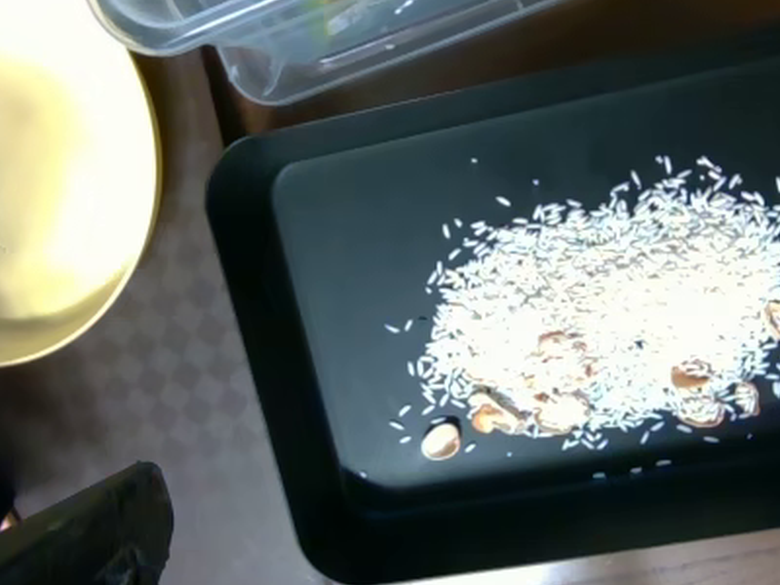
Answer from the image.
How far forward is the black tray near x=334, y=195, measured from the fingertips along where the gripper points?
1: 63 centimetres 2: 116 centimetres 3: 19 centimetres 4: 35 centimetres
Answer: 3
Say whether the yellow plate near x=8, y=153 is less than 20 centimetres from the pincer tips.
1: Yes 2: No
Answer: 2
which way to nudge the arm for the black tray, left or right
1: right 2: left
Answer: 2
